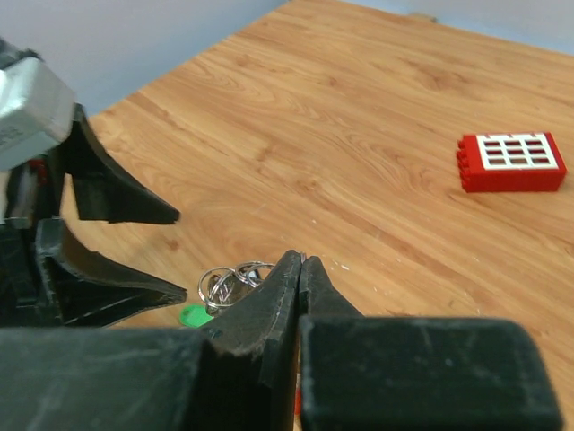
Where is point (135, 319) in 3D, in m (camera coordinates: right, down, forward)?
(-0.150, 0.103, 0.396)

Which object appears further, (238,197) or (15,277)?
(238,197)

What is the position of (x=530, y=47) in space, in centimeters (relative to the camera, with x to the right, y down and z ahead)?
(38.2, -26.4, 56.9)

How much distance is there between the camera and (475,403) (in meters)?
0.029

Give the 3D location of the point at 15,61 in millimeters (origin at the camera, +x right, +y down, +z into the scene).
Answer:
(-122, -70, 183)

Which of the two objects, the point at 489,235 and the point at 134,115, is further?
the point at 134,115

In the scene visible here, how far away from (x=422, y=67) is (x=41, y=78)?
54.1 cm

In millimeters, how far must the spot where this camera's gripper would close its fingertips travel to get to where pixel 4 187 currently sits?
160

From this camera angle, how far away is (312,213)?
438 millimetres

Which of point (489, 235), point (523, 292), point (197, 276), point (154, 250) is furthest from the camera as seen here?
point (154, 250)

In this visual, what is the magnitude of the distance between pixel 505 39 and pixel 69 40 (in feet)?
2.322

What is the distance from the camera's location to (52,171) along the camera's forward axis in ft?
0.779

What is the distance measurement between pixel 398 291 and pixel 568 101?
0.367m

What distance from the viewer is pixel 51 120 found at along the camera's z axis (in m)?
0.181

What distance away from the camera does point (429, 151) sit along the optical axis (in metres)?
0.466

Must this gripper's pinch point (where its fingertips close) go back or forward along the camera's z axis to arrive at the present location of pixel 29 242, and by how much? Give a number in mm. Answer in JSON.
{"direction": "forward", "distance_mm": 69}

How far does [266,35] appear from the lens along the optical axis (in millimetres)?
739

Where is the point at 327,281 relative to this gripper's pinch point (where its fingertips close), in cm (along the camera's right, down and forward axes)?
(0.6, 0.2, -3.9)

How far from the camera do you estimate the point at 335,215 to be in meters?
0.430

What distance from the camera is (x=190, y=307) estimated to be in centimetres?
38.9

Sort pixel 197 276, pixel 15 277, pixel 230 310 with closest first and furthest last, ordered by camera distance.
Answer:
pixel 230 310 < pixel 15 277 < pixel 197 276

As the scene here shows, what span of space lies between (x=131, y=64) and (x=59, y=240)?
622 mm

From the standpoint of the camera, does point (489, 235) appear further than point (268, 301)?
Yes

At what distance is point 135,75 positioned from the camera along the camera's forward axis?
0.740 meters

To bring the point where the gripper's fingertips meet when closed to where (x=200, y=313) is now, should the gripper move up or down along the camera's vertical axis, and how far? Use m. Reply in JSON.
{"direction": "down", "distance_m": 0.079}

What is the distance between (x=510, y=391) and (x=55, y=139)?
0.675ft

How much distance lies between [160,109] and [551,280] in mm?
586
